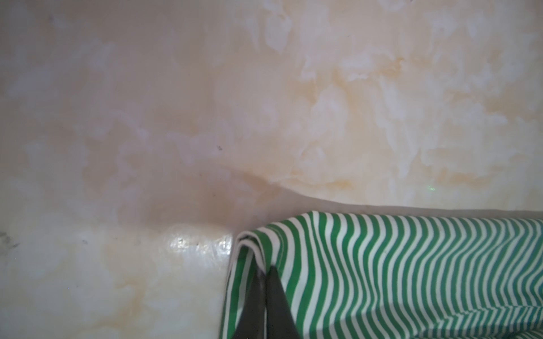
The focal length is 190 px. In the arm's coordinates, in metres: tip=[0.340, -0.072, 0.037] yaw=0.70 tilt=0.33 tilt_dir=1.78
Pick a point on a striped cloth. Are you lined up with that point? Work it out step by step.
Striped cloth: at (377, 276)
Spot straight below the gripper: (256, 244)
Gap right in the picture ≈ 0.091 m
Gap up in the picture ≈ -0.032 m
Picture right, in the arm's axes = (cos(yaw), sin(yaw)) = (cos(0.70), sin(0.70)) = (0.765, 0.644)
Picture up, in the arm's axes = (-sin(yaw), cos(yaw)) = (-0.644, 0.765)
Move = gap right * picture right + gap up * picture up = 0.091 * (0.765, 0.644) + (-0.032) * (-0.644, 0.765) = (0.090, 0.034) m
Goal = tip + move = (0.340, -0.072) + (0.090, 0.034) = (0.430, -0.038) m
Distance to move = sqrt(0.090^2 + 0.034^2) = 0.096 m
Lined up (within 0.02 m)? 0.096 >= 0.02, so no
